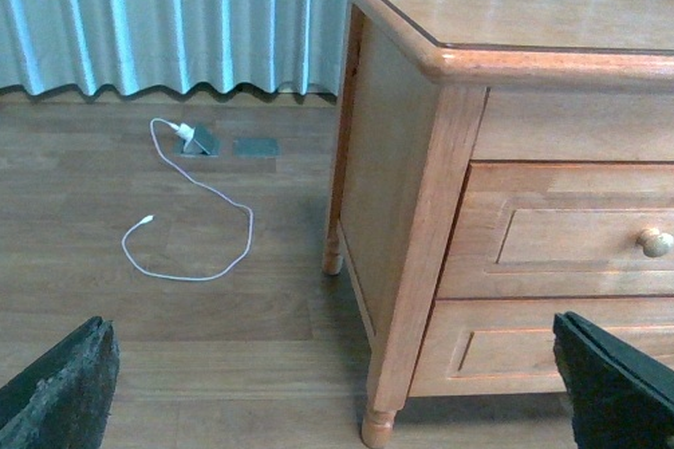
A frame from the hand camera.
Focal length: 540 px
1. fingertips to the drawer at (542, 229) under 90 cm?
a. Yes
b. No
a.
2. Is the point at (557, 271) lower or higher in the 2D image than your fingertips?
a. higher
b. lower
a.
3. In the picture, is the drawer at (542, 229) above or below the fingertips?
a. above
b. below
a.
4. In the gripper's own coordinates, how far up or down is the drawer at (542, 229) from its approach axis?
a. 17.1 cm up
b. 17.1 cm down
b.
